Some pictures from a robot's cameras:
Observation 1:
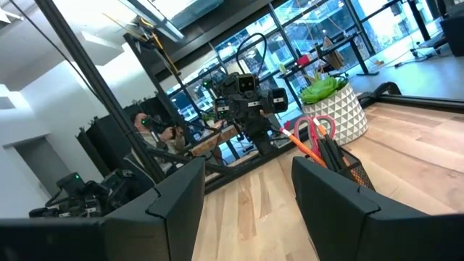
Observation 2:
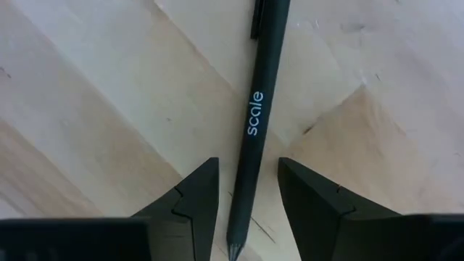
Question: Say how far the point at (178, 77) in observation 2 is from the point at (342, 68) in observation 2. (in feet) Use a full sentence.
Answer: In the real scene, the point at (178, 77) in observation 2 and the point at (342, 68) in observation 2 are separated by 0.2 feet, point to point.

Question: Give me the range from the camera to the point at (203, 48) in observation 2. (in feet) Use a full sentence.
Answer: The camera is separated from the point at (203, 48) in observation 2 by 0.3 feet.

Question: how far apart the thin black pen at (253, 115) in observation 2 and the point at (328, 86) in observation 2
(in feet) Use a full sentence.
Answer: The distance of the thin black pen at (253, 115) in observation 2 from the point at (328, 86) in observation 2 is about 0.1 feet.

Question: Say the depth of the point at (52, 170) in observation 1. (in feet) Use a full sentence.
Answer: From where the picture was taken, the point at (52, 170) in observation 1 is about 11.3 feet away.

